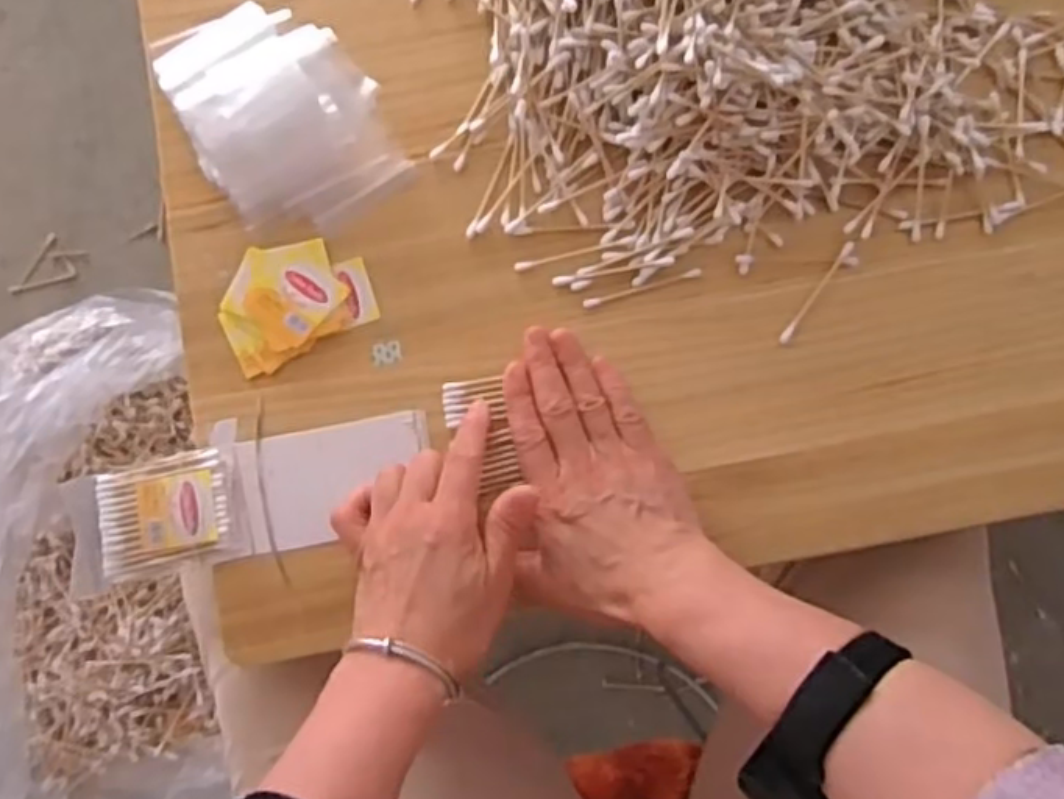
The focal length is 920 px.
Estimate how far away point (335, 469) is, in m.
0.497
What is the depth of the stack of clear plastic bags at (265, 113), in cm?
51.0
